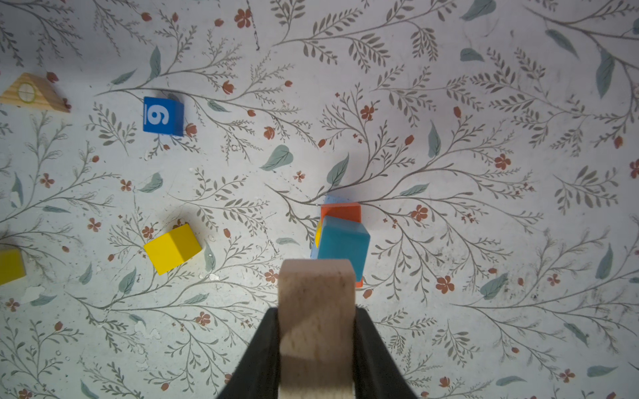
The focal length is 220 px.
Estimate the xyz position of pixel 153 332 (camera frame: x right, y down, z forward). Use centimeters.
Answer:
(-18.0, 14.3, 24.5)

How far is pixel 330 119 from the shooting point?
21.6 cm

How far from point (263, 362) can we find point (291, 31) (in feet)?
0.781

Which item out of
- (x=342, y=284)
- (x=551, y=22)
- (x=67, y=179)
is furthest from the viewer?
(x=67, y=179)

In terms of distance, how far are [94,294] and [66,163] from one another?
13.3 centimetres

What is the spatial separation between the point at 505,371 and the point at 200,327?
13.09 inches

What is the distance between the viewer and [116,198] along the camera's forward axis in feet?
0.756

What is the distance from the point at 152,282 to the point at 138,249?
37 millimetres

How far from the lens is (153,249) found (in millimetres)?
204

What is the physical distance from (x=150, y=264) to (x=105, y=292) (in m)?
0.061

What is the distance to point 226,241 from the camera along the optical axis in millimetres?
232

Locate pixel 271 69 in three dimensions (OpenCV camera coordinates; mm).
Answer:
(-44, -112, 213)

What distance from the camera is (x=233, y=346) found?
244 millimetres

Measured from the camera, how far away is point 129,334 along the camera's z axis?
0.246 metres

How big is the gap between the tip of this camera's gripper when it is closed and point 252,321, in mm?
180

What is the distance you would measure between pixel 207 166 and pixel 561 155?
0.347 metres

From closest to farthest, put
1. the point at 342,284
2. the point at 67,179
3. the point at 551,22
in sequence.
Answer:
the point at 342,284, the point at 551,22, the point at 67,179

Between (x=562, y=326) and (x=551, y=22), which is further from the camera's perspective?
(x=562, y=326)

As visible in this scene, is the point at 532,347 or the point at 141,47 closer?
the point at 141,47

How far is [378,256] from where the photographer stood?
0.229m

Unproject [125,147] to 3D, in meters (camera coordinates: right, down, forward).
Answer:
(-0.194, -0.044, 0.225)

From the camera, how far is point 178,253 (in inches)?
7.99

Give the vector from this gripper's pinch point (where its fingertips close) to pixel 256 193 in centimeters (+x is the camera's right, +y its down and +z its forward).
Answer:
(-6.1, -5.1, 13.2)

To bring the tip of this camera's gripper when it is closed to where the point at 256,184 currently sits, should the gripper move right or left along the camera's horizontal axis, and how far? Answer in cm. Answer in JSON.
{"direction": "left", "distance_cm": 6.0}

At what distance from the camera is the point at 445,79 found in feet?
0.689

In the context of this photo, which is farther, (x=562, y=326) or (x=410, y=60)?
(x=562, y=326)

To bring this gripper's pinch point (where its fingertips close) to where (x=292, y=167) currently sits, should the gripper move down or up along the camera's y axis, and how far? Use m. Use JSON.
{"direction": "up", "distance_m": 0.076}
